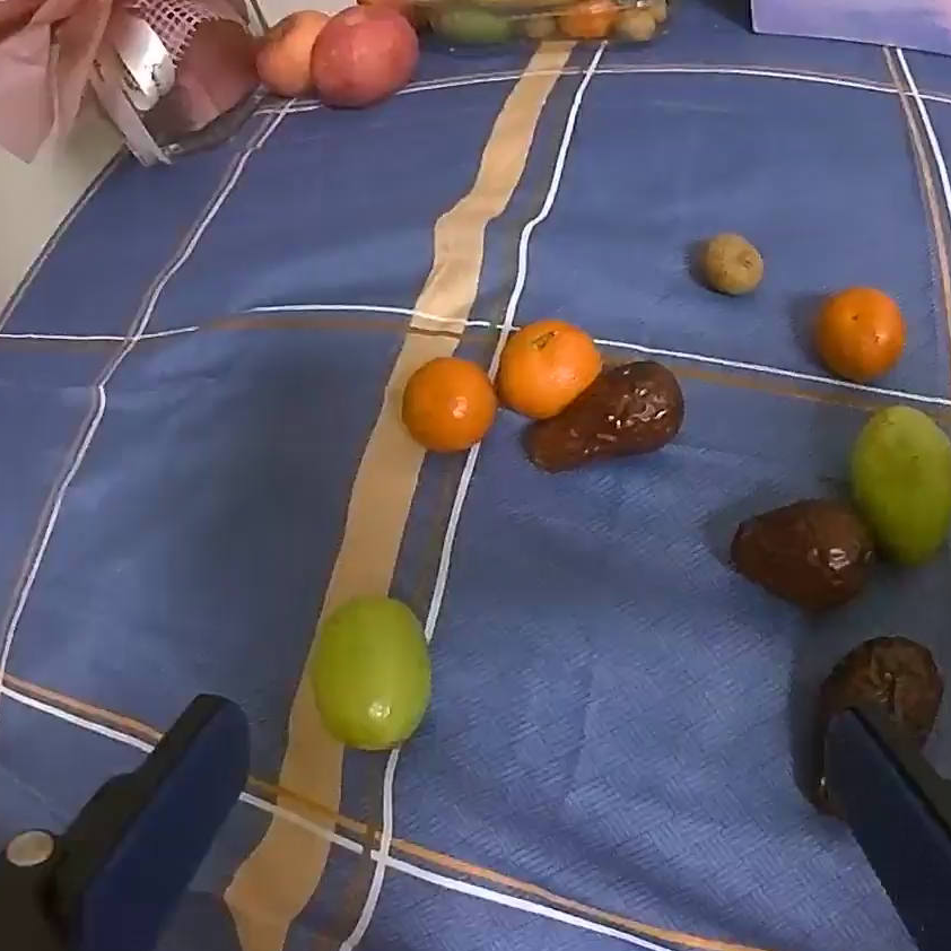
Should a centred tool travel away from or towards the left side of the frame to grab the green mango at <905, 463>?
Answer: away from
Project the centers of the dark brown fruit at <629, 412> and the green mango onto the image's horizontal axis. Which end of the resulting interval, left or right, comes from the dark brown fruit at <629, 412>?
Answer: left
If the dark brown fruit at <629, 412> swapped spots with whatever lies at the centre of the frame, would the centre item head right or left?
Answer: right
